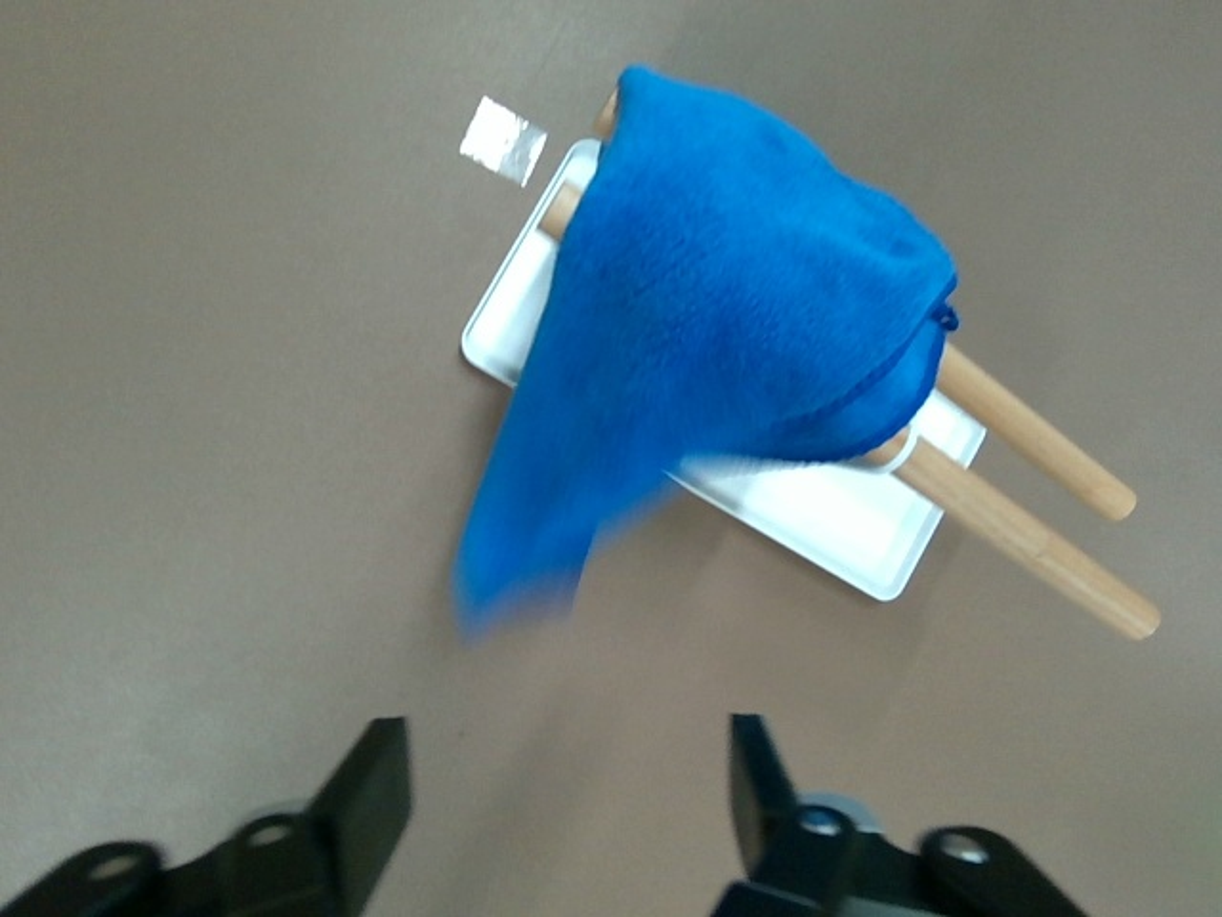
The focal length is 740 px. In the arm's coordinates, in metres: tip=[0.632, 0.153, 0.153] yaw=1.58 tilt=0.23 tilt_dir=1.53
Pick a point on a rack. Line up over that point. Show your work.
Rack: pixel (850, 522)
Going straight down, the gripper lands at: (510, 577)
Gap right in the image ≈ 0.160 m
Gap up in the image ≈ 0.015 m
Image right, in the arm's axes = (cos(yaw), sin(yaw)) = (cos(1.58), sin(1.58)) = (-0.009, 1.000)
Image up, in the arm's axes = (-sin(yaw), cos(yaw)) = (-1.000, -0.009)
Move = gap right × image right + gap up × image up = 0.160 × (-0.009, 1.000) + 0.015 × (-1.000, -0.009) = (-0.016, 0.160) m
Target = tip + move = (0.632, 0.153) + (-0.016, 0.160) = (0.616, 0.313) m
Distance to move = √((-0.016)² + 0.160²) = 0.161 m
Lined up already (within 0.02 m)? 0.161 ≥ 0.02, so no
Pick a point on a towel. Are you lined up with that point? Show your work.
Towel: pixel (745, 325)
Going straight down, the gripper lands at: (510, 577)
Gap right in the image ≈ 0.049 m
Gap up in the image ≈ 0.094 m
Image right, in the arm's axes = (cos(yaw), sin(yaw)) = (cos(1.58), sin(1.58)) = (-0.009, 1.000)
Image up, in the arm's axes = (-sin(yaw), cos(yaw)) = (-1.000, -0.009)
Move = gap right × image right + gap up × image up = 0.049 × (-0.009, 1.000) + 0.094 × (-1.000, -0.009) = (-0.094, 0.048) m
Target = tip + move = (0.632, 0.153) + (-0.094, 0.048) = (0.538, 0.201) m
Distance to move = √((-0.094)² + 0.048²) = 0.106 m
Lined up (within 0.02 m)? 0.106 ≥ 0.02, so no
